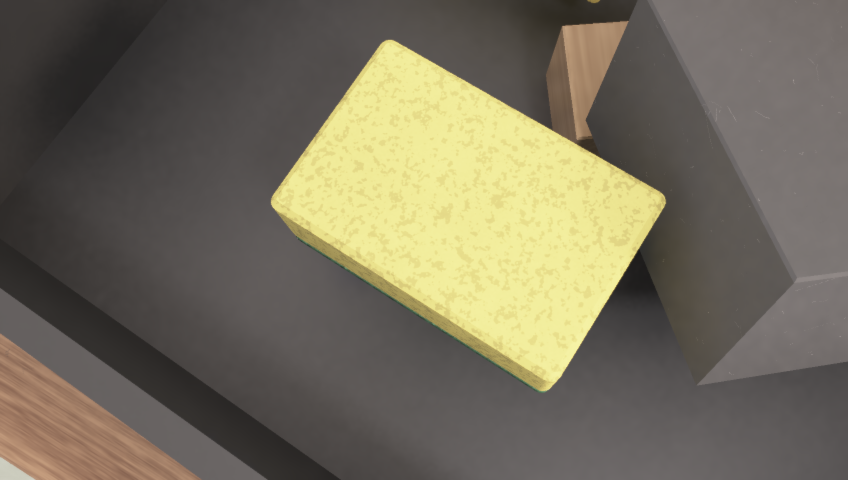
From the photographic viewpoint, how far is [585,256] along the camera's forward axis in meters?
0.23

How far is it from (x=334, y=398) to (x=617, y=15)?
0.20m

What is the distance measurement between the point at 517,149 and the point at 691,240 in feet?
0.18

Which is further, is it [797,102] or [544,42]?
[544,42]

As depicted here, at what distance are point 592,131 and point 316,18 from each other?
0.447ft

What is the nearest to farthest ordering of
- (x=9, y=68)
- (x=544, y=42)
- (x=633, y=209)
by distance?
1. (x=633, y=209)
2. (x=9, y=68)
3. (x=544, y=42)

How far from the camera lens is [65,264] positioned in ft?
1.11

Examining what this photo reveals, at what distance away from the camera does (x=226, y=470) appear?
0.677ft

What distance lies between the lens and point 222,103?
13.90 inches

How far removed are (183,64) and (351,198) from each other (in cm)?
15.8

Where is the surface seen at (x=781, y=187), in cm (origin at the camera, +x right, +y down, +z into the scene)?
(8.9, -1.3, 21.3)

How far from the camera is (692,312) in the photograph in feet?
0.80

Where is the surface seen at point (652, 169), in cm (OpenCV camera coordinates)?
(6.8, -2.1, 25.6)

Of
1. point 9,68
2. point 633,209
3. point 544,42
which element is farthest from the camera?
point 544,42

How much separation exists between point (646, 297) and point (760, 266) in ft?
0.41

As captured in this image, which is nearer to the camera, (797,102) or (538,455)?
(797,102)

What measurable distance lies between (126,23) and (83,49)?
0.077ft

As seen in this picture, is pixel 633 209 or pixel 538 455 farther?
pixel 538 455

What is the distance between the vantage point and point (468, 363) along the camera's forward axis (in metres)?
0.33

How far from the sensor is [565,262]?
0.23m

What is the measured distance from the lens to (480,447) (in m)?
0.32

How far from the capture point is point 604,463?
1.050 feet

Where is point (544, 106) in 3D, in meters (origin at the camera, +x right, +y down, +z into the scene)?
(0.050, -0.055, 0.353)
